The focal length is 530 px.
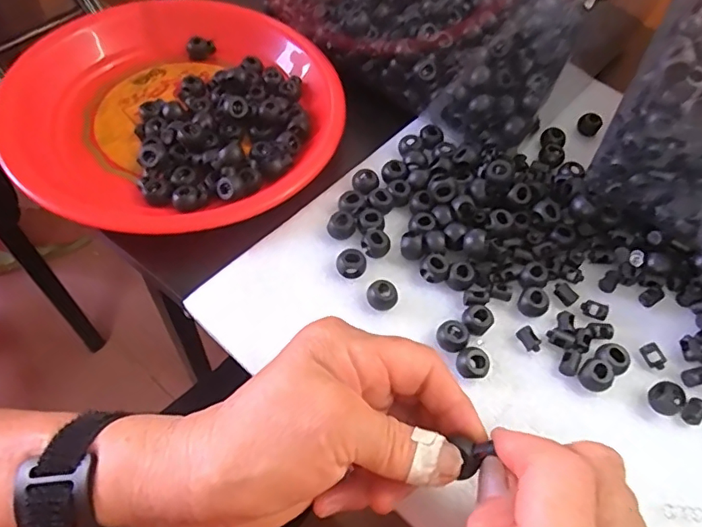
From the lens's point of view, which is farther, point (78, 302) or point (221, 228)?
point (78, 302)

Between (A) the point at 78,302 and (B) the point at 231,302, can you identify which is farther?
(A) the point at 78,302

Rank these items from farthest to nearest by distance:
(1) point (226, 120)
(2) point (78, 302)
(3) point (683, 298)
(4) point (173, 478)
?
(2) point (78, 302), (1) point (226, 120), (3) point (683, 298), (4) point (173, 478)

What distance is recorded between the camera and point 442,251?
0.329 meters

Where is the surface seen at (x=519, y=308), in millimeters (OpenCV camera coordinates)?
(100, 27, 315)

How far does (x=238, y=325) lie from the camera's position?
0.310 meters

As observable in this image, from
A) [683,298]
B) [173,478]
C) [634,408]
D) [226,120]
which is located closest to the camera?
[173,478]

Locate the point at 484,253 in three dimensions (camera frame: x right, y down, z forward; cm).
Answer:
(8.2, -0.6, 32.5)

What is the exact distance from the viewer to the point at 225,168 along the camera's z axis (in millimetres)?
334

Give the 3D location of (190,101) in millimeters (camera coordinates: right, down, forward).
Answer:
(-116, -117, 382)

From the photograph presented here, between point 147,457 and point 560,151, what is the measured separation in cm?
33.0

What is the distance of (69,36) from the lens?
0.394 metres

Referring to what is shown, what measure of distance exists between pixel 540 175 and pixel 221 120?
0.747 ft

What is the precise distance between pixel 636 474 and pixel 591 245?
5.42 inches

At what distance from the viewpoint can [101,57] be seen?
40.7 centimetres

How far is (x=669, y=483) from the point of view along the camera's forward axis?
268 mm

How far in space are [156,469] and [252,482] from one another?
4.0 cm

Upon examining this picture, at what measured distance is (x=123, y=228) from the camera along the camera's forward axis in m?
0.308

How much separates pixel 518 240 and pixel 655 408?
120mm

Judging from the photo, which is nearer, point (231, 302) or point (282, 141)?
point (231, 302)

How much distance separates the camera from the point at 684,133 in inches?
11.47

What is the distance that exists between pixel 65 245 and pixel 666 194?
44.56 inches

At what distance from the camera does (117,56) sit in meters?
0.412
